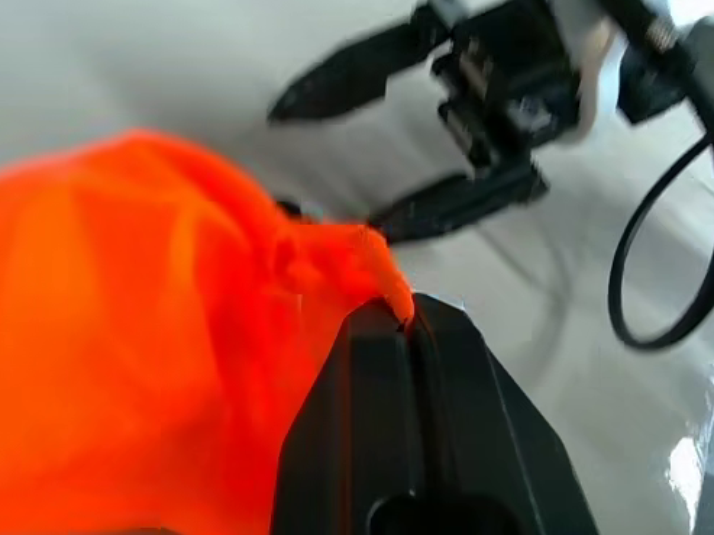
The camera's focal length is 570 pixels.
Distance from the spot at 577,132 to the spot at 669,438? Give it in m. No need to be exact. Roughly 0.15 metres.
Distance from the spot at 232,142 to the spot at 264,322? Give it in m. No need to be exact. Roughly 0.12 metres.
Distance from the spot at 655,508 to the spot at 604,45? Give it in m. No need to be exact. Roughly 0.18 metres.
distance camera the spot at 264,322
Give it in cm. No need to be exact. 13 centimetres, roughly.
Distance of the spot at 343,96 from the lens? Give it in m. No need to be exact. Roughly 0.23 metres.
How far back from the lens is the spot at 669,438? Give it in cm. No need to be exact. Somewhere near 26 centimetres.
